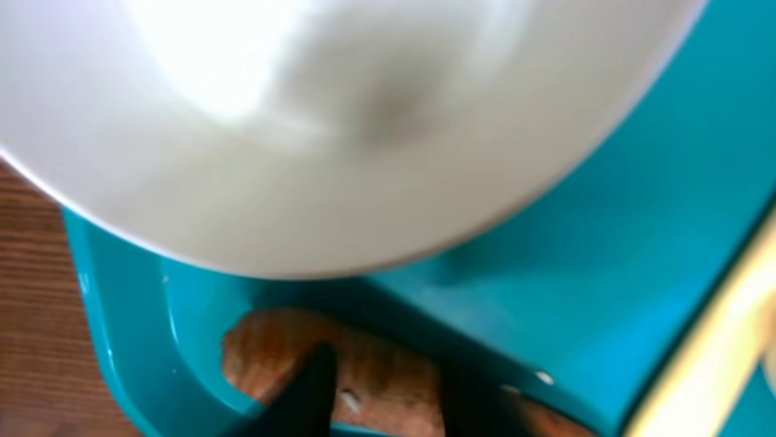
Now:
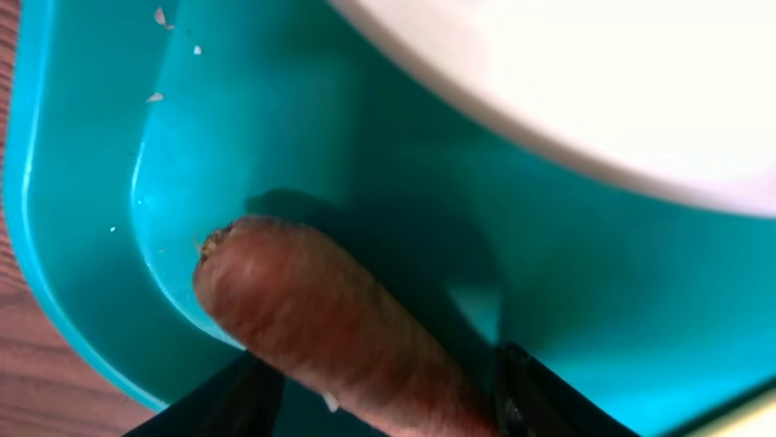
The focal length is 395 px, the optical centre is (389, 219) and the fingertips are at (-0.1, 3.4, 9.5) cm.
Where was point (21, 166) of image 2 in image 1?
[105, 349]
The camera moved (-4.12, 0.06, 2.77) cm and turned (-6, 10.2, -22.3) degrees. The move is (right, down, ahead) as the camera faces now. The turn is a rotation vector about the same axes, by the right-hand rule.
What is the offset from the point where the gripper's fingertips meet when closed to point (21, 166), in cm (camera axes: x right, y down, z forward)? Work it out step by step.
Same point in image 1: (105, 349)
Lens distortion: small
Without the rotation = (105, 349) rotated by (6, -10.2, 22.3) degrees = (-38, 175)
Disparity in x = -38 − 21 = -59 px
Pixels from centre = -38 − 389 = -427 px
Depth = (focal length × move right − pixels from centre × move ahead) ÷ disparity = (395 × (-4.12) − (-427) × 2.77) ÷ (-59) = (-1627.4 − (-1182.79)) ÷ (-59) = -444.61 ÷ (-59) = 7.5 cm
Right of the camera = (x − centre x) × depth ÷ focal length = (21 − 389) × 7.5 ÷ 395 = -7.0 cm
Down from the camera = (y − centre y) × depth ÷ focal length = (166 − 219) × 7.5 ÷ 395 = -1.0 cm
Offset = (right, down, depth) − fingertips = (-7.0, -1.0, 7.5) − (-0.1, 3.4, 9.5) = (-6.9, -4.4, -2.0) cm
Is that point where the fingertips would close? no
